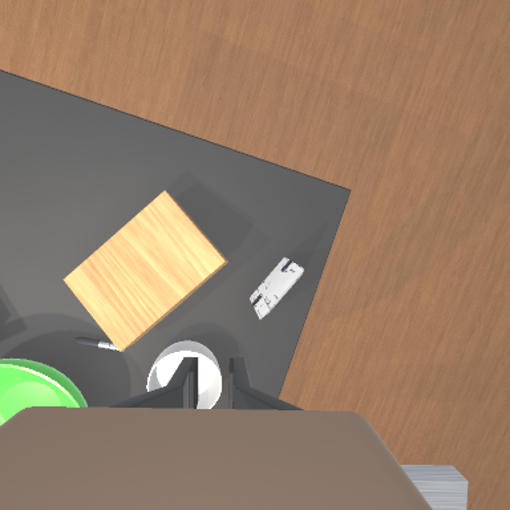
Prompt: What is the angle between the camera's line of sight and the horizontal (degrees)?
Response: 77

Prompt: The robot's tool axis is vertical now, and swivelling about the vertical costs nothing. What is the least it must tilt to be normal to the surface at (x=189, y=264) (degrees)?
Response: 15

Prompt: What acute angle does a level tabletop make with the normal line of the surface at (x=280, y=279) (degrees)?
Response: 0

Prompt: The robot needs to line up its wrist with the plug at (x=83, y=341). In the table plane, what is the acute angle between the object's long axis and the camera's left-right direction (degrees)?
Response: 14

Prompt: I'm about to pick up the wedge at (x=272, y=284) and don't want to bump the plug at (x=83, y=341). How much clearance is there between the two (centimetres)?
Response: 15.4

